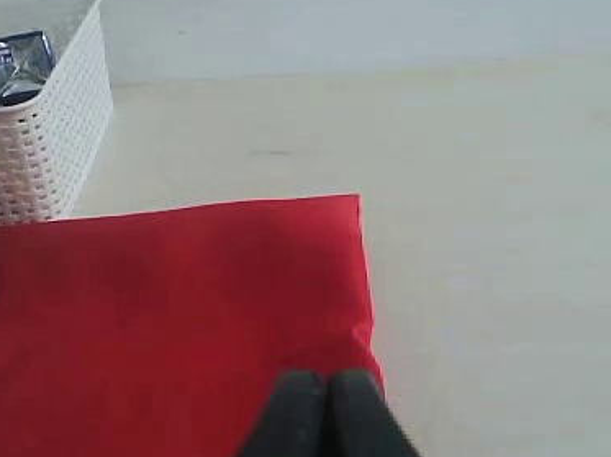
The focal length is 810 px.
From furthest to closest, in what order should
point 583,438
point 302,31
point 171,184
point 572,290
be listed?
point 302,31, point 171,184, point 572,290, point 583,438

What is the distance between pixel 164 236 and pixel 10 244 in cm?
9.1

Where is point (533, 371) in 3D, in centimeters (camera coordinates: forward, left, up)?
(37.5, -10.5, -6.6)

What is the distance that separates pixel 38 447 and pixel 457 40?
1.553 feet

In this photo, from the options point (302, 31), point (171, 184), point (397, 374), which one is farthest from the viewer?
point (302, 31)

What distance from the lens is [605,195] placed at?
1.609 feet

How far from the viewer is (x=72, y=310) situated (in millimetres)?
421

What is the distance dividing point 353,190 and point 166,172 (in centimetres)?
13.3

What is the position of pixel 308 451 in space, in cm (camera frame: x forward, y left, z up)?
(9.2, 0.0, -2.5)

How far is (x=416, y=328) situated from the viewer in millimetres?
406

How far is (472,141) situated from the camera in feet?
1.838

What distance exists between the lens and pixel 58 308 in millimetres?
422

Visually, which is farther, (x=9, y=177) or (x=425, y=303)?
(x=9, y=177)

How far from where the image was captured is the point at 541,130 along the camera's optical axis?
0.565 m

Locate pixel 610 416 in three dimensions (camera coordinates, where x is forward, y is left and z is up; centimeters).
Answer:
(35.0, -13.1, -8.1)

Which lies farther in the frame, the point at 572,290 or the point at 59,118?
the point at 59,118

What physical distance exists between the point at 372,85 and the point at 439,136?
10.3 centimetres

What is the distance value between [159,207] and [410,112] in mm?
207

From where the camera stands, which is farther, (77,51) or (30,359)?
(77,51)

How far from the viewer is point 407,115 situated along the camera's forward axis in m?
0.602

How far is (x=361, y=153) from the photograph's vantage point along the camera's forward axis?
56.0cm

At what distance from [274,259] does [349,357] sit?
86mm

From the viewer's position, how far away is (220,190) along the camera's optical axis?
533mm
